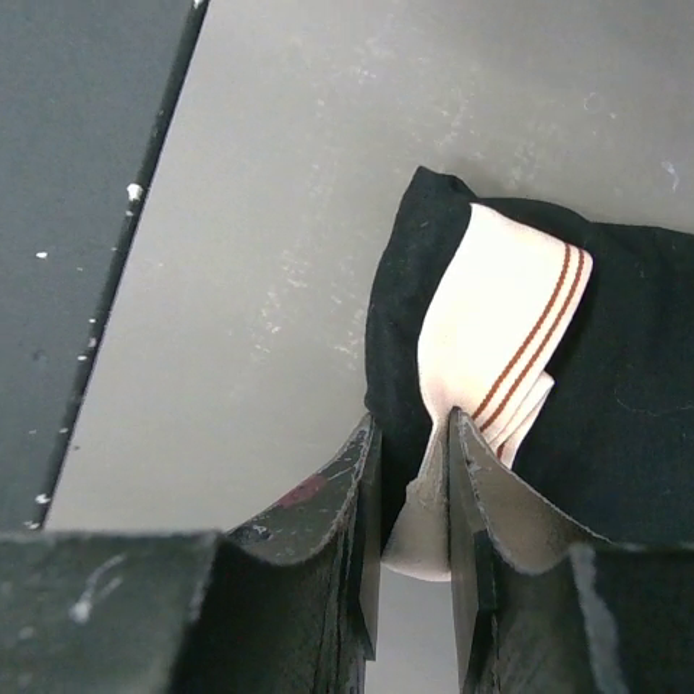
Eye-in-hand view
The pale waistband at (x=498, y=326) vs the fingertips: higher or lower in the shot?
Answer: higher
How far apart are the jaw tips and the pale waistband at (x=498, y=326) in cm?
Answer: 3.5 cm
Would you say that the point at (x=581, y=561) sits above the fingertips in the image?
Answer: no
